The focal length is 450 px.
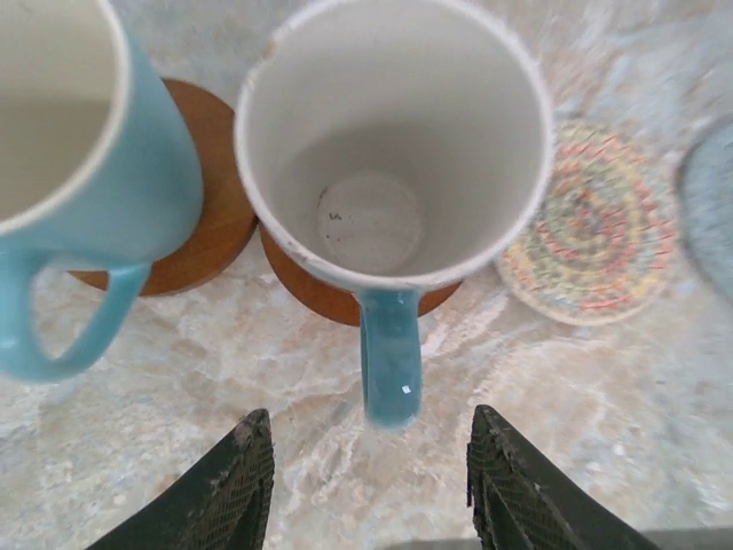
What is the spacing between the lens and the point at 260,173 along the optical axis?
11.9 cm

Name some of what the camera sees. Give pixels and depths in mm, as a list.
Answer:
- marbled tabletop (596, 400): 223 mm
- round wooden coaster (309, 296): 213 mm

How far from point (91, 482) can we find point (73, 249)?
137mm

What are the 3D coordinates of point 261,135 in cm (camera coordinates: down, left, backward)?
(-3.8, 2.8, -12.1)

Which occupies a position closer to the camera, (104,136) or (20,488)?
(104,136)

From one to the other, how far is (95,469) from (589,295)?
250mm

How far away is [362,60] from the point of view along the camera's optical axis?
131 mm

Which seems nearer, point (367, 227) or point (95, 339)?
point (95, 339)

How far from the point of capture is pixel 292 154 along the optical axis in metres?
0.153

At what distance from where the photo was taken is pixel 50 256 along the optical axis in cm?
12.1

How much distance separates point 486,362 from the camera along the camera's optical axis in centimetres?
22.3

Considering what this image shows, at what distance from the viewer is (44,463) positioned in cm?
20.5

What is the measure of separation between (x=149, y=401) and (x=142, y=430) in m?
0.013

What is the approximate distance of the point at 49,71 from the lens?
0.153 m

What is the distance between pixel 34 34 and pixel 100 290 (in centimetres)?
11.6

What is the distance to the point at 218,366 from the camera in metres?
0.215

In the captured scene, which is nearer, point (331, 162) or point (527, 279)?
point (331, 162)

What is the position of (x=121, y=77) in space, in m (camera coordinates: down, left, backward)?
(-0.050, 0.061, -0.112)
